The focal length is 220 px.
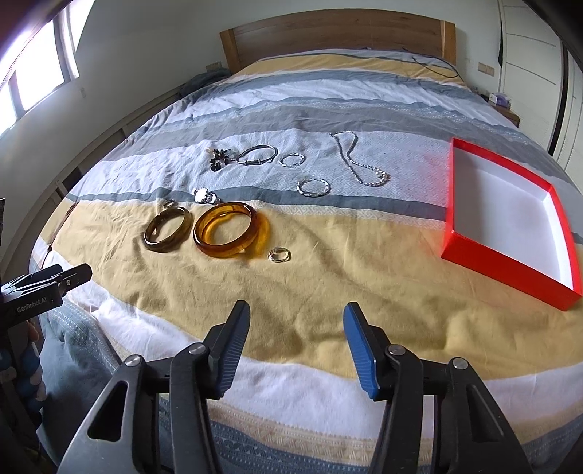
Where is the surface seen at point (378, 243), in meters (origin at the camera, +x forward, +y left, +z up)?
(0.206, -0.078, 0.005)

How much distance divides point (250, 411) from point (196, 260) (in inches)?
6.13

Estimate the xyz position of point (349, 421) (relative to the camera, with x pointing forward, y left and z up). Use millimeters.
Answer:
(111, -34, -112)

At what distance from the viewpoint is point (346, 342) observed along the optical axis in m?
0.158

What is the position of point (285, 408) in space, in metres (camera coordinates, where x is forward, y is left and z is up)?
(0.125, 0.008, -0.108)

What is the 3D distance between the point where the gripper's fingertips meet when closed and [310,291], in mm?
56

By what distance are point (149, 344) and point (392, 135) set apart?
45.1 centimetres

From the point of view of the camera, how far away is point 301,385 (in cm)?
13.6

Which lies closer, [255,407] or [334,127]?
[255,407]

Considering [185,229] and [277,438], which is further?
[185,229]

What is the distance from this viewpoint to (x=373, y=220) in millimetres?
224

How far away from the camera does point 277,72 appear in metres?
1.038

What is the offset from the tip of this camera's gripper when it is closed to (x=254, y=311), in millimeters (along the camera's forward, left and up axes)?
(49, 36, -15)

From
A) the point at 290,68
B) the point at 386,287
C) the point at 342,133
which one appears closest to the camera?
the point at 386,287

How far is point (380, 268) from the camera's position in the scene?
0.189 meters

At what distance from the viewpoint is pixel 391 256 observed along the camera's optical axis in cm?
19.5

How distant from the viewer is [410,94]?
53.2 centimetres

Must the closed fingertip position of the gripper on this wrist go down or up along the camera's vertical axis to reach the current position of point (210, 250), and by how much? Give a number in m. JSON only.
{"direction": "up", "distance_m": 0.035}

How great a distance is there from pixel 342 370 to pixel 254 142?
39.4cm

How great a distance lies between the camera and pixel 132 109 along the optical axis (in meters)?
1.099

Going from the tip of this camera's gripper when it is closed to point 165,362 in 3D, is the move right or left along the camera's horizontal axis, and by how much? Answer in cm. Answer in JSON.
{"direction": "left", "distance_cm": 5.1}

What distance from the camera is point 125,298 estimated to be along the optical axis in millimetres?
203

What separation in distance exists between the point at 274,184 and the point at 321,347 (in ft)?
0.684

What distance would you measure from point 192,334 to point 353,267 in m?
0.155

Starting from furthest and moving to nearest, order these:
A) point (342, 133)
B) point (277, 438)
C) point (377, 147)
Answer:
point (342, 133) → point (377, 147) → point (277, 438)

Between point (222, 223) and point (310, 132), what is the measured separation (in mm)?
249

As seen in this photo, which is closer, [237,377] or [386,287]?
[237,377]
